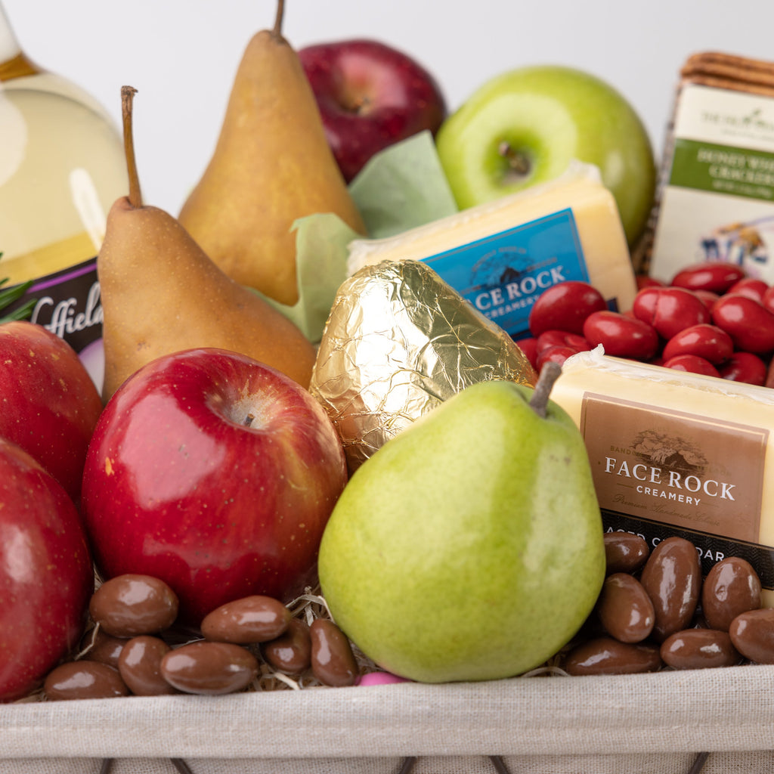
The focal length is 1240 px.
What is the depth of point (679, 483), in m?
0.340
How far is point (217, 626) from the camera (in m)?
0.310
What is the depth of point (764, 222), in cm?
50.4
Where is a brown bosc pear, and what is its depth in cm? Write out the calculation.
Location: (178, 295)
Edges: (106, 227), (305, 385)
Span in the image = √((305 − 106)² + (385 − 227)²) = 254 px
Physical span ≈ 8.1 cm
Depth = focal length × physical span / span in the image = 1240 × 8.1 / 254 = 39.5 cm
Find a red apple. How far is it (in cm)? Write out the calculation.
Location: (212, 481)
Edges: (94, 439), (326, 520)
Span in the image = √((326 − 94)² + (520 − 439)²) = 246 px
Physical span ≈ 6.5 cm
Depth = focal length × physical span / span in the image = 1240 × 6.5 / 246 = 32.8 cm
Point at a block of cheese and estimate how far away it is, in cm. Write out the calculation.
Location: (520, 248)
Edges: (348, 264), (624, 238)
Span in the image = √((624 − 348)² + (264 − 238)²) = 277 px
Physical span ≈ 9.9 cm
Depth = focal length × physical span / span in the image = 1240 × 9.9 / 277 = 44.3 cm
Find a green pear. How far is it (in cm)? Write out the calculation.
Location: (468, 538)
Edges: (382, 666), (558, 368)
Span in the image = √((558 − 382)² + (666 − 368)²) = 346 px
Physical span ≈ 8.3 cm
Depth = focal length × physical span / span in the image = 1240 × 8.3 / 346 = 29.7 cm
